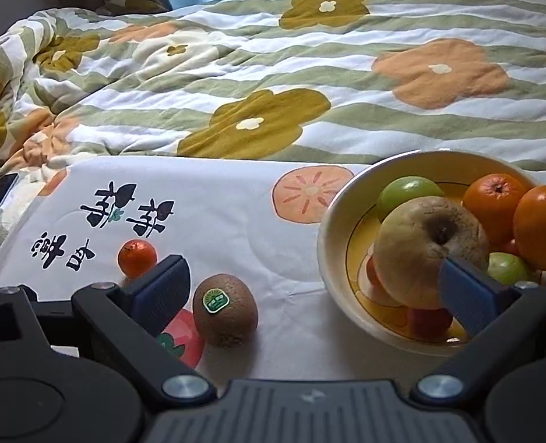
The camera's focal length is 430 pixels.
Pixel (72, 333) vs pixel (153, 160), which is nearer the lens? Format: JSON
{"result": "pixel (72, 333)"}
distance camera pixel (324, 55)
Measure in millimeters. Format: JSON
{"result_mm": 962}
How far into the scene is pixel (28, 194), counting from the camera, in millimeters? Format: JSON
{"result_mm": 864}
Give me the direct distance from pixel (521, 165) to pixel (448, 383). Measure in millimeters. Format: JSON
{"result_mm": 656}
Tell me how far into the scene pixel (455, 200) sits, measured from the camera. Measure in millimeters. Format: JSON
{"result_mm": 366}
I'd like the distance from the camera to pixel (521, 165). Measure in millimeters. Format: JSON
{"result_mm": 597}
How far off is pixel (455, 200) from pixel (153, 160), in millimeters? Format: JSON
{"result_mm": 355}
